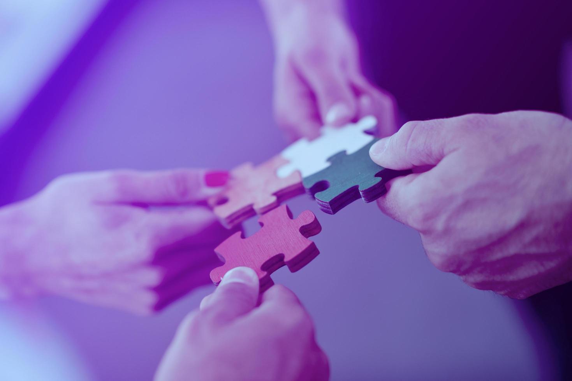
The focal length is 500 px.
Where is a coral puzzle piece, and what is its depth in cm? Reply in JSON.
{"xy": [271, 246], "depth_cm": 20.9}
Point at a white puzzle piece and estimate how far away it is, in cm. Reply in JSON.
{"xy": [325, 147], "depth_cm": 26.8}
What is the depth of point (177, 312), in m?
0.328
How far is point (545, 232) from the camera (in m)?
0.194
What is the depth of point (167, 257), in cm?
28.7
